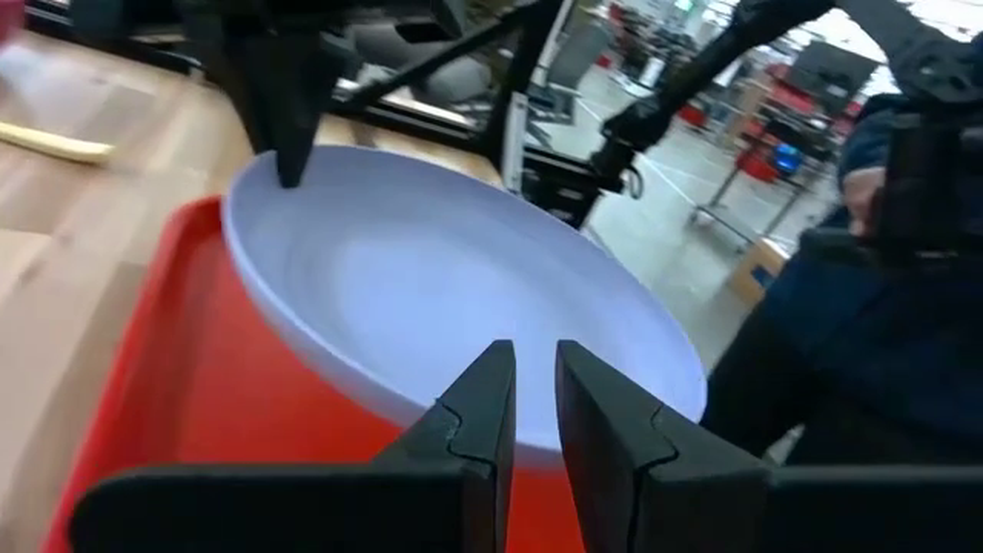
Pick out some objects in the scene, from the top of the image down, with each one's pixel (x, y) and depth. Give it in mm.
- black computer monitor: [831, 74], 3279 mm
- gray office chair: [553, 102], 3418 mm
- cardboard box: [765, 258], 2907 mm
- red tray: [197, 375], 297 mm

